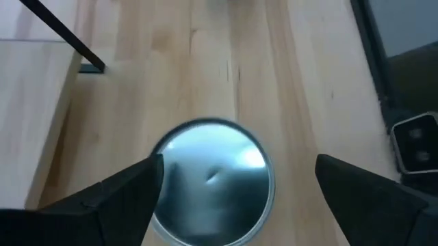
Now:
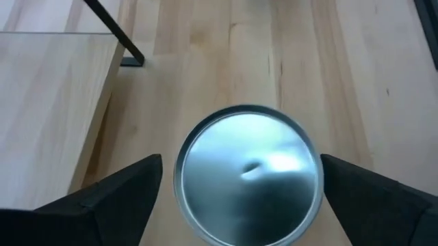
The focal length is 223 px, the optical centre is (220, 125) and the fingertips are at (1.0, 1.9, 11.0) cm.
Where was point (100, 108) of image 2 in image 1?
[58, 119]
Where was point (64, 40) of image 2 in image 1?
[15, 47]
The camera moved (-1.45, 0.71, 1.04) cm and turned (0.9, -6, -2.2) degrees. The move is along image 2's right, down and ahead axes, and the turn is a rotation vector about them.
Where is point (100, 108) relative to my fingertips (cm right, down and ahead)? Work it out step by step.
Same point in image 1: (58, 119)
Lens distortion: small
Without the rotation = (58, 119) rotated by (-0.9, 6, 2.2) degrees = (92, 117)
Shift in y = 117 - 108 = 9 px, too small to triangulate
Depth ≈ 19.7 cm
Right of the camera = (x - centre x) × depth / focal length = (100 - 220) × 19.7 / 223 = -10.6 cm
Down from the camera = (y - centre y) × depth / focal length = (108 - 125) × 19.7 / 223 = -1.5 cm
Offset = (right, down, depth) - fingertips = (-10.6, -1.5, 19.7) - (1.0, 1.9, 11.0) = (-11.6, -3.4, 8.7) cm
Between the fingers? no
